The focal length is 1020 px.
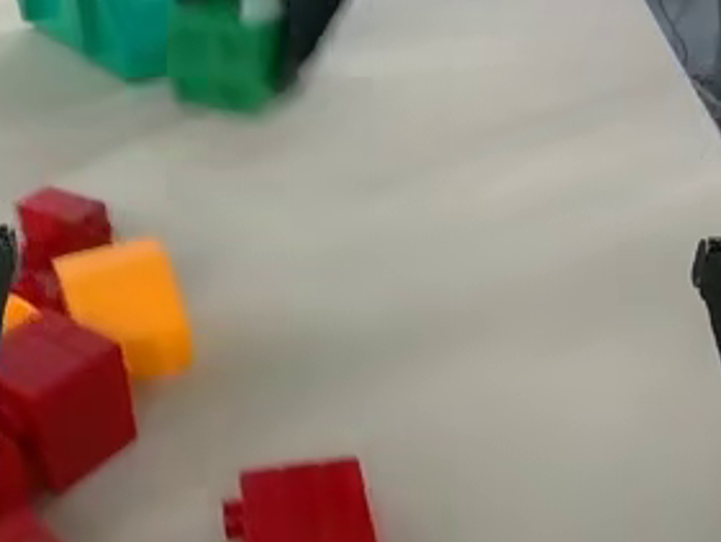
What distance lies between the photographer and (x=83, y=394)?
0.776 feet

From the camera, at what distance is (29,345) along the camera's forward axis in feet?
0.798

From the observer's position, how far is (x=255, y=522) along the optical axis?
0.211 meters

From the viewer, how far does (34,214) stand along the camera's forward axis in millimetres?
315

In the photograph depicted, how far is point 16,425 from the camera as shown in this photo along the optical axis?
0.755 feet

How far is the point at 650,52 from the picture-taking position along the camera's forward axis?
20.11 inches

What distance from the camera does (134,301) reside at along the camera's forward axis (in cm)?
27.3

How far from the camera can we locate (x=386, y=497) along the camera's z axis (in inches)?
9.42

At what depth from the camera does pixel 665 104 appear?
0.441 metres
